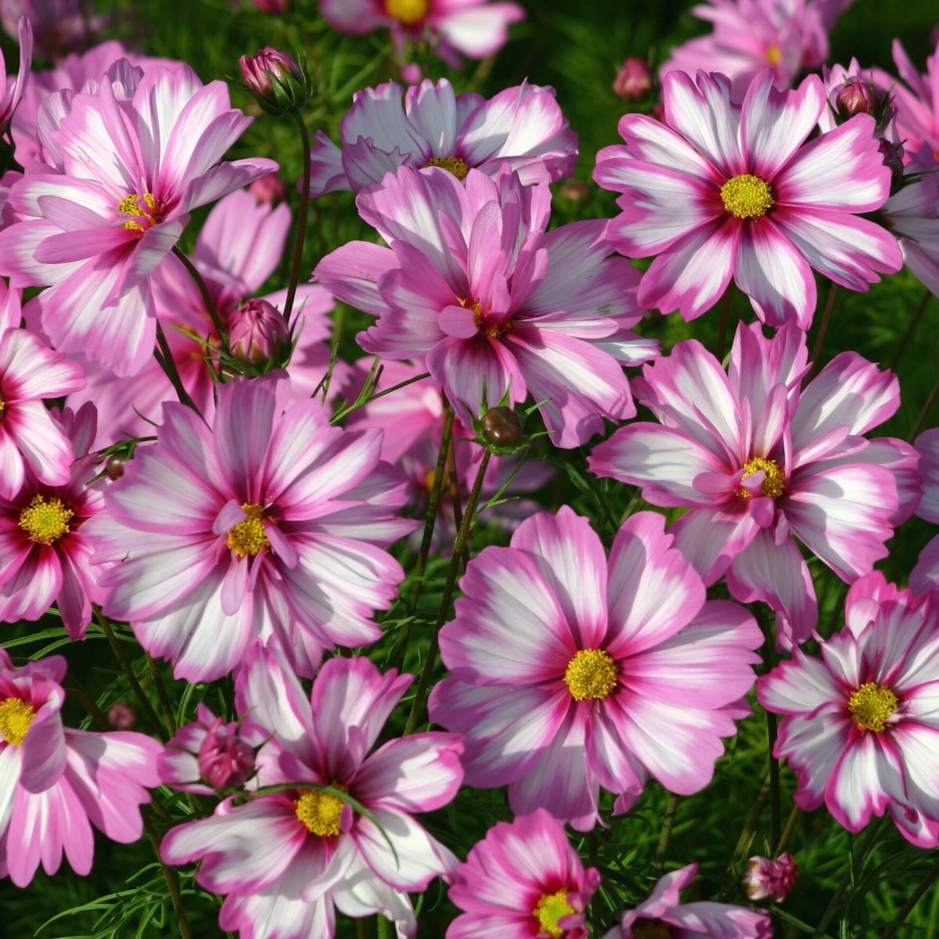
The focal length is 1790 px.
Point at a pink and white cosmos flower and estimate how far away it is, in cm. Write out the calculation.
Pixel: (494, 296)
Opposite edges: (356, 203), (634, 411)
Size in the image = √((634 − 356)² + (411 − 203)²) = 347 px
Actual size ≈ 8.4 cm
Depth = focal length × actual size / size in the image = 1790 × 8.4 / 347 = 43.3 cm
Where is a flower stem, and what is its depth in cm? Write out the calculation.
Pixel: (447, 596)
Opposite edges: (410, 732), (487, 452)
Size in the image = √((487 − 410)² + (732 − 452)²) = 290 px
Actual size ≈ 6.9 cm
Depth = focal length × actual size / size in the image = 1790 × 6.9 / 290 = 42.6 cm
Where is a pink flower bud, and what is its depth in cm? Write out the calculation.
Pixel: (224, 757)
Opposite edges: (215, 718), (233, 788)
Size in the image = √((233 − 215)² + (788 − 718)²) = 72 px
Actual size ≈ 1.5 cm
Depth = focal length × actual size / size in the image = 1790 × 1.5 / 72 = 37.3 cm
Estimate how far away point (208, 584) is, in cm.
40.6
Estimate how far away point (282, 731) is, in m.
0.39
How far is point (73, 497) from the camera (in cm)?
44.4
